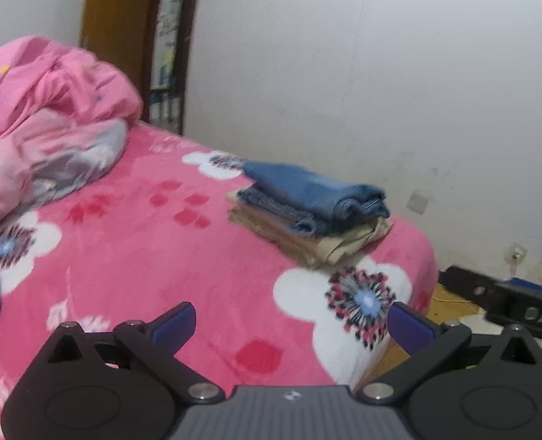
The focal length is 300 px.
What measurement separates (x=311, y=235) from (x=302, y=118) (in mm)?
1157

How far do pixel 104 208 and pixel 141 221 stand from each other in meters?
0.101

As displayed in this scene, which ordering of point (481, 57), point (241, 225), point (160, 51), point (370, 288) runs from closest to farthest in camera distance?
point (370, 288)
point (241, 225)
point (481, 57)
point (160, 51)

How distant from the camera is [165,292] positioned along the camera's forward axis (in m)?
0.330

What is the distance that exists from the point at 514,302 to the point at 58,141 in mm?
799

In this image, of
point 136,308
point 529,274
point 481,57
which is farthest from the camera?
point 529,274

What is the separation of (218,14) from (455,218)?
5.847 ft

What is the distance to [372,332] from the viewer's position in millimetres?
347

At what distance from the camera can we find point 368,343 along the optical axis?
1.096ft

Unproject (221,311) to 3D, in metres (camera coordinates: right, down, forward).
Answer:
(-0.058, 0.106, 0.328)

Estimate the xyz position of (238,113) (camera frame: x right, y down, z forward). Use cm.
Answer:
(-19.8, -62.9, 167.0)

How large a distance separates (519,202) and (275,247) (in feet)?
3.620

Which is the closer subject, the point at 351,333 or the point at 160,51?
the point at 351,333

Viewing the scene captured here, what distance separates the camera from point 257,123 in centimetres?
160.4

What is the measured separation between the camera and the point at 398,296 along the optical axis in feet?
1.362

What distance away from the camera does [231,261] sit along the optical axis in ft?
1.350

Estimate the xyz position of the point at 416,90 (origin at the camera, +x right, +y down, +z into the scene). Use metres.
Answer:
(0.589, -0.549, 1.034)

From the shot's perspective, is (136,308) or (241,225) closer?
(136,308)

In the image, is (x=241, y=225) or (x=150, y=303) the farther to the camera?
(x=241, y=225)

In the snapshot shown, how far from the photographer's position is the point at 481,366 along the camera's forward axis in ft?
0.183

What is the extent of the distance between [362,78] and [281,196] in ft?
3.374

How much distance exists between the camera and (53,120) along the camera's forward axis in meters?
0.631

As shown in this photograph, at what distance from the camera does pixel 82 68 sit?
0.747m
